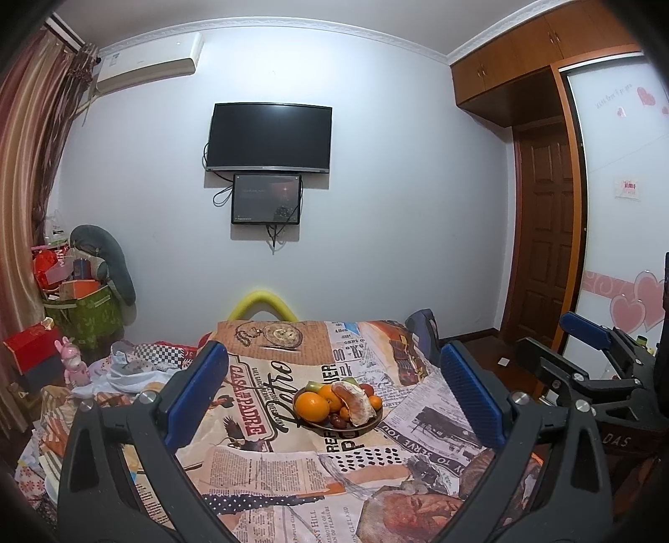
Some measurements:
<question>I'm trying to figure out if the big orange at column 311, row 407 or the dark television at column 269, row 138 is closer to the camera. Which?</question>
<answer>The big orange</answer>
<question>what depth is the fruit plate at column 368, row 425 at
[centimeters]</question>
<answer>42.8 centimeters</answer>
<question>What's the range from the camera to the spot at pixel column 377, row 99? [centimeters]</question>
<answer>147.1 centimeters</answer>
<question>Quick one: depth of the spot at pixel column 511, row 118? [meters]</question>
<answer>1.529 meters</answer>
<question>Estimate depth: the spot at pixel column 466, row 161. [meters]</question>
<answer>1.734 meters</answer>
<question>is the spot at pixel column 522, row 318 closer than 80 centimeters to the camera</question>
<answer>No</answer>
